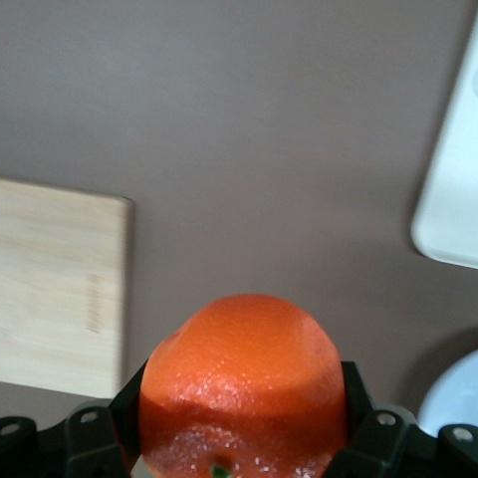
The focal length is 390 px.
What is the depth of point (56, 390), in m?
0.461
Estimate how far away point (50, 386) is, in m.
0.447
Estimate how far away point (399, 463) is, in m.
0.097
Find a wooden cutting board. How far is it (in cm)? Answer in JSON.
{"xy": [40, 253], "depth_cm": 39.8}
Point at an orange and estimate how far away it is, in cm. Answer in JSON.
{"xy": [242, 397], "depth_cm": 11.0}
